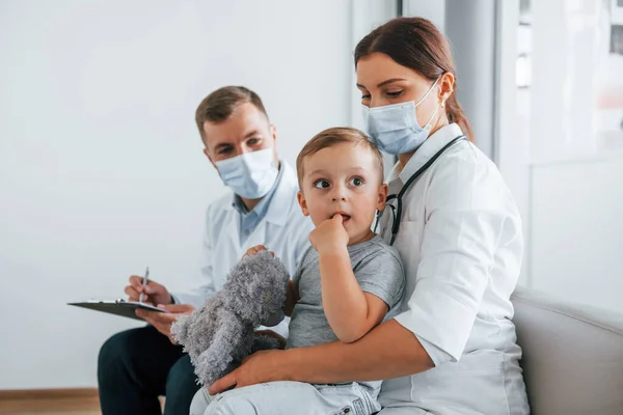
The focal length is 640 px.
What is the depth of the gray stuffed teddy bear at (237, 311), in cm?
131.4
